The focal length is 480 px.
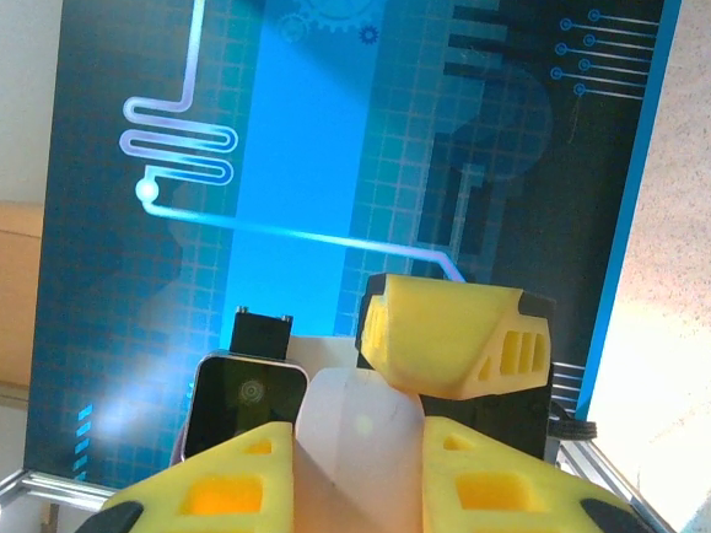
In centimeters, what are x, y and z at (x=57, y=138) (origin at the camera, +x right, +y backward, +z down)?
(-50.9, -81.0, -21.9)

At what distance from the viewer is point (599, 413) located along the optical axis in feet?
2.229

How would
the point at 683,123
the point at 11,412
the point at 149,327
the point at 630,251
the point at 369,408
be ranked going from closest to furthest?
the point at 369,408 < the point at 683,123 < the point at 630,251 < the point at 149,327 < the point at 11,412

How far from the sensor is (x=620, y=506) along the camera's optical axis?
2.41 inches

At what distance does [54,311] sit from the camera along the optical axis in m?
0.840

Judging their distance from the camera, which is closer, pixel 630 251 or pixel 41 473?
pixel 630 251

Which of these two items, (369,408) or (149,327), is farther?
(149,327)

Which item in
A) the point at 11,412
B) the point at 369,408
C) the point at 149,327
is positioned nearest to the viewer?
the point at 369,408

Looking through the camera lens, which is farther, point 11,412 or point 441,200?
point 11,412

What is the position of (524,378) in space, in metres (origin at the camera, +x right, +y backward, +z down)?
(0.041, -0.117, 0.027)

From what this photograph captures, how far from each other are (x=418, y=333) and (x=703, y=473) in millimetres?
513

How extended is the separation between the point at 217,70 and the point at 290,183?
219 millimetres

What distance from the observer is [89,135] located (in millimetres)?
806

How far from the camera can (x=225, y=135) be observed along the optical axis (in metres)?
0.790

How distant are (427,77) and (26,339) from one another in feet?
5.628

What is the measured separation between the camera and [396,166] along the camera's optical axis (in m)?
0.772

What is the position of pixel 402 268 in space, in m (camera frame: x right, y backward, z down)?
(0.076, -0.785, 0.003)

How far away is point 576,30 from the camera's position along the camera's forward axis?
0.733 meters

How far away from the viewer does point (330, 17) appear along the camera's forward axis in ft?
2.497

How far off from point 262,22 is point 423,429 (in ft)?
2.690

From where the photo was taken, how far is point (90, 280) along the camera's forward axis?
0.830m

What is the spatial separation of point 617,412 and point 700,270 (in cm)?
22.4

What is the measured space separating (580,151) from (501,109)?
5.45 inches
